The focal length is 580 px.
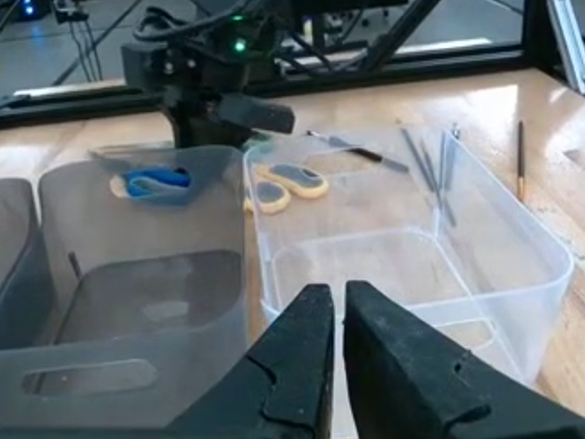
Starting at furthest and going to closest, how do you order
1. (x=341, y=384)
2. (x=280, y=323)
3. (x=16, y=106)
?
1. (x=16, y=106)
2. (x=341, y=384)
3. (x=280, y=323)

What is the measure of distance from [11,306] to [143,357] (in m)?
0.131

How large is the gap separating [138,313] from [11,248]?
0.125 metres

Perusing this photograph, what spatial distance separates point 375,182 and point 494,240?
0.176 meters

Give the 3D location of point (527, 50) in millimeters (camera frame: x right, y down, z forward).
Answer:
(299, -215, 734)

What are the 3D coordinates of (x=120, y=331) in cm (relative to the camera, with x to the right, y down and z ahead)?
(-10.8, 6.9, 36.0)

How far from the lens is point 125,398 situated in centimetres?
24.9

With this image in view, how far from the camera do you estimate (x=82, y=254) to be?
16.53 inches

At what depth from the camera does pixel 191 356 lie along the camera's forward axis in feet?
0.805

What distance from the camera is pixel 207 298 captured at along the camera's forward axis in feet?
1.250

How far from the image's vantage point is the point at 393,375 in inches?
3.01

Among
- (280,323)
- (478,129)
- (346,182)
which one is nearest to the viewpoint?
(280,323)

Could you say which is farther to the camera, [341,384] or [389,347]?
[341,384]

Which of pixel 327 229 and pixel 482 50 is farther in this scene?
pixel 482 50

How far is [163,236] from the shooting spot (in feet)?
1.409

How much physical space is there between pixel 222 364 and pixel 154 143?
428mm

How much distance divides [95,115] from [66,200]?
14.12 inches

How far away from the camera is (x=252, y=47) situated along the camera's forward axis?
41.1cm

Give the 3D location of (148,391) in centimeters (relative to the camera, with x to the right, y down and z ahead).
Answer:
(-6.2, 7.4, 24.8)

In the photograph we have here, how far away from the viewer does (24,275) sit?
1.138 ft

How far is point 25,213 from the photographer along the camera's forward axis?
414 millimetres

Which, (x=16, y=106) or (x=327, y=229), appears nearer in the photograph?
(x=327, y=229)
